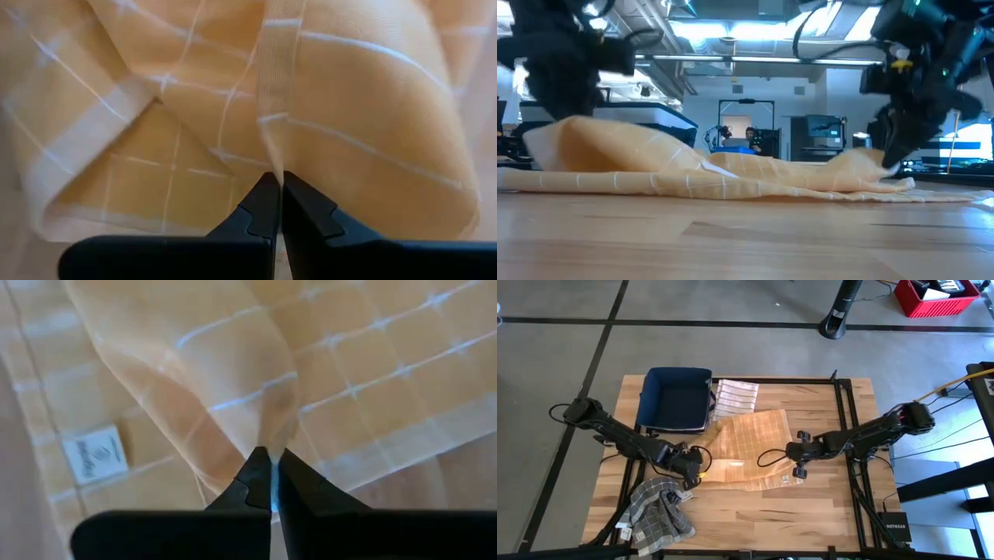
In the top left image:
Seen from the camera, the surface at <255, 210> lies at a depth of 7.1 centimeters.
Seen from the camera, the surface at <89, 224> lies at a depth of 14.4 centimeters.
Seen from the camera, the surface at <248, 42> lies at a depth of 13.3 centimeters.
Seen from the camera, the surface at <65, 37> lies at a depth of 13.5 centimeters.
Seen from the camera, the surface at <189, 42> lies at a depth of 13.3 centimeters.
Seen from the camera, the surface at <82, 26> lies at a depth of 13.7 centimeters.
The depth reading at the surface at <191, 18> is 13.1 centimeters.
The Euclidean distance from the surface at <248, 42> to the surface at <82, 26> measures 8.8 centimeters.
